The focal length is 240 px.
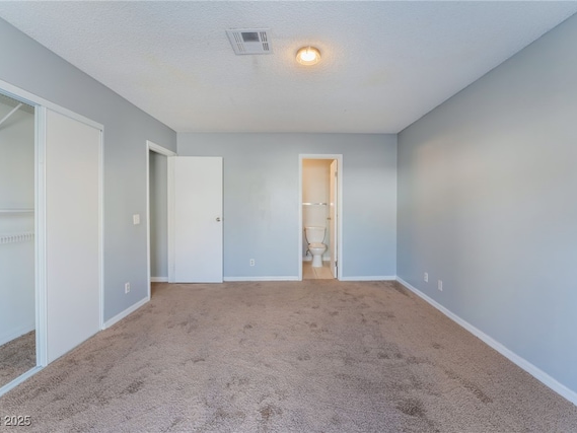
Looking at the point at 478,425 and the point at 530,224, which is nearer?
the point at 478,425

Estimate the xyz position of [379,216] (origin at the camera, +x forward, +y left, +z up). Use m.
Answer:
(3.80, -1.51, 0.00)

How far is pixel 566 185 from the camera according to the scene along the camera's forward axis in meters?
1.41

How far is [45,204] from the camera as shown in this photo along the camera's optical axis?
6.06ft

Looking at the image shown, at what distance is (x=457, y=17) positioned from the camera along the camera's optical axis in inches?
56.0

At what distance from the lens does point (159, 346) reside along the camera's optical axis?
6.87 feet

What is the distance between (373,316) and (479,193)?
64.0 inches

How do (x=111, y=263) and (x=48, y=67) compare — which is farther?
(x=111, y=263)

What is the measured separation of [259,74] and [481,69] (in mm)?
1906

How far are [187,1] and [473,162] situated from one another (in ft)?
8.52

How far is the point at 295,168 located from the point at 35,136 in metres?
2.79

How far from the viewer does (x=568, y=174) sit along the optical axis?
1.40m

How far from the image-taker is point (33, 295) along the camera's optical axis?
240 cm

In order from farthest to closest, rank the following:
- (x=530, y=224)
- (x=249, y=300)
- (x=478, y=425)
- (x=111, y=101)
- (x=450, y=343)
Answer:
(x=249, y=300) > (x=111, y=101) > (x=450, y=343) > (x=530, y=224) > (x=478, y=425)

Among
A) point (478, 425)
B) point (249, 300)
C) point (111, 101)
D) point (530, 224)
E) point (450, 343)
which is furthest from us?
point (249, 300)

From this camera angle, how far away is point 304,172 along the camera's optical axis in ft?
17.5

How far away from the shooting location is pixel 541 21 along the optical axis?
1.43 meters

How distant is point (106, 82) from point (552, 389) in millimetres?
4297

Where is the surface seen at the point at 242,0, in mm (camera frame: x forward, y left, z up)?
(1368, 257, 1240)

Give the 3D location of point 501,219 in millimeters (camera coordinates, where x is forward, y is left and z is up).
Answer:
(1882, -1775, -27)

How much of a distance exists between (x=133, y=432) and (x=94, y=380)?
65 cm

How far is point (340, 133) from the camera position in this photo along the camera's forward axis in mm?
3747

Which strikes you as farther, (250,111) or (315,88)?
(250,111)
